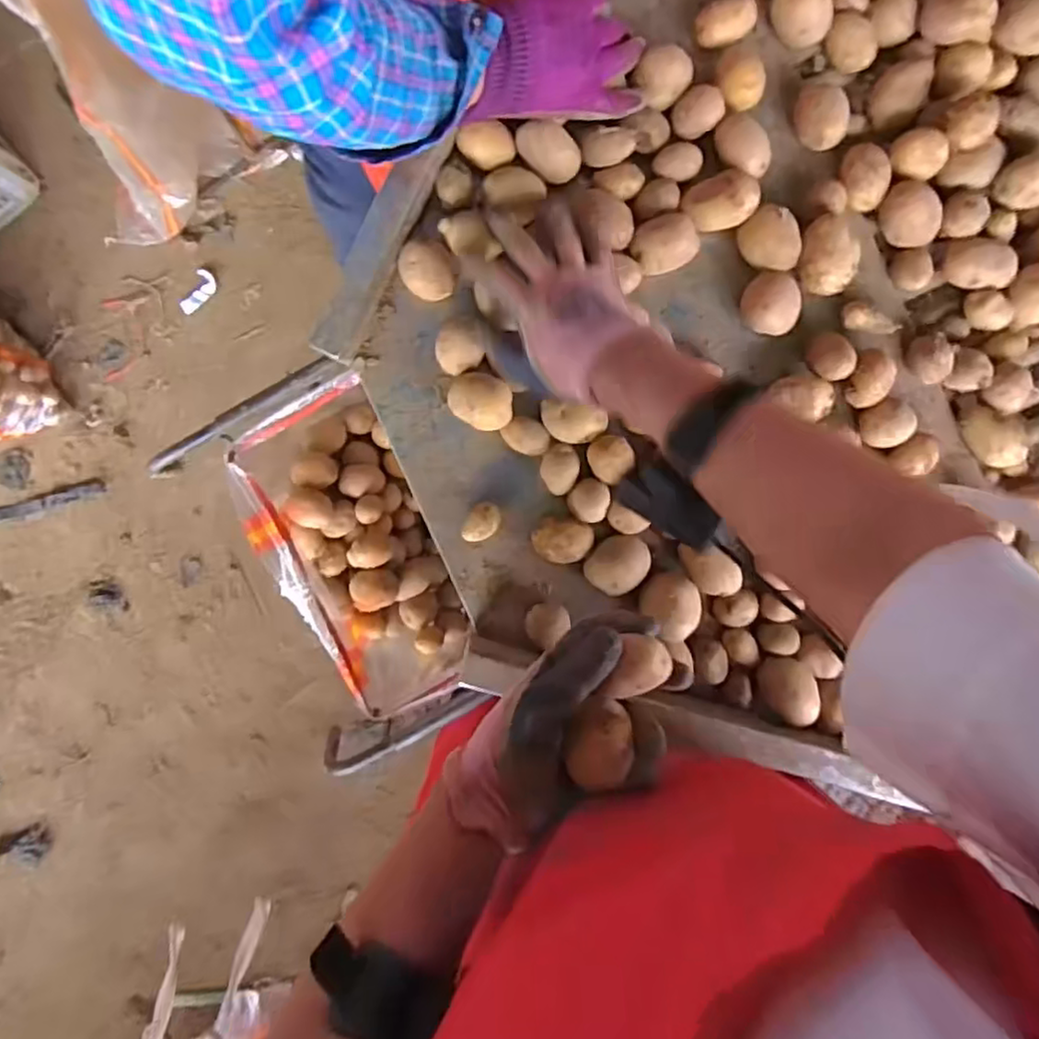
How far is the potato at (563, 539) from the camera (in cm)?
52.3
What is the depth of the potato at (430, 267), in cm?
52.7
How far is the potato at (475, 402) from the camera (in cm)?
52.3
